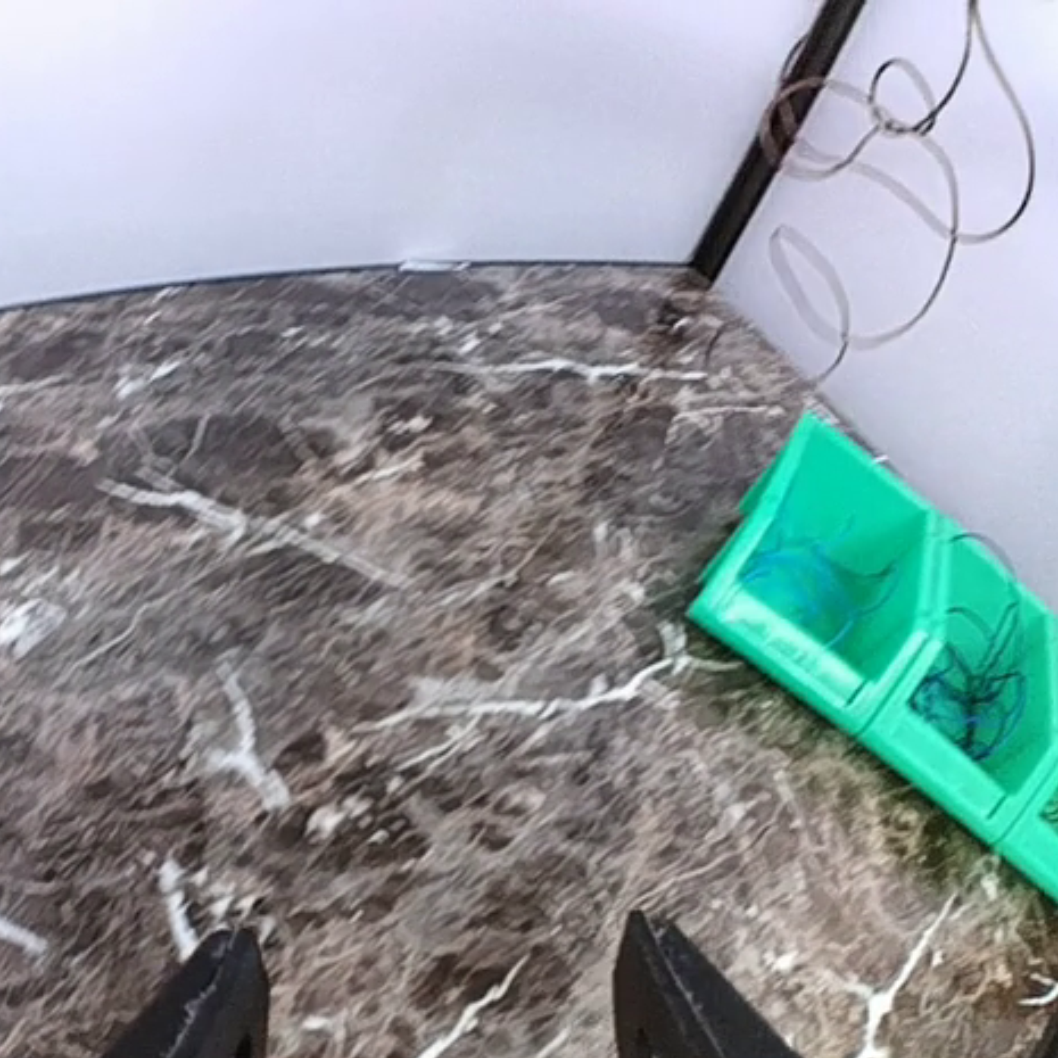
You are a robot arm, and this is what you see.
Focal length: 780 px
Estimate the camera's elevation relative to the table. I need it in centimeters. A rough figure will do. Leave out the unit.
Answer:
30
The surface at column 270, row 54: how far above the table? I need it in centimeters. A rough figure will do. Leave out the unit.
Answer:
16
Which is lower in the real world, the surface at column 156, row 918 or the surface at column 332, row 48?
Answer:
surface at column 156, row 918
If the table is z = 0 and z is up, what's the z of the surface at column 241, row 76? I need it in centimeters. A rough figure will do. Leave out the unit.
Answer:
14
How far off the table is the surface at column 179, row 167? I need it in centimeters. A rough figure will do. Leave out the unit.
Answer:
7
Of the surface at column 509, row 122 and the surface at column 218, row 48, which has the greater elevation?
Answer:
surface at column 218, row 48
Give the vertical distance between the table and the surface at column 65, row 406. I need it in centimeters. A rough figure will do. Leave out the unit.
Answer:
0
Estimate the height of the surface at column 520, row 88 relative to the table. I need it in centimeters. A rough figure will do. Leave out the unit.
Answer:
15
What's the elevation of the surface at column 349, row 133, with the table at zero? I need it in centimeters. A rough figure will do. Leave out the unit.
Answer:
10
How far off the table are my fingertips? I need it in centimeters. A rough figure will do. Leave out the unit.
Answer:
20
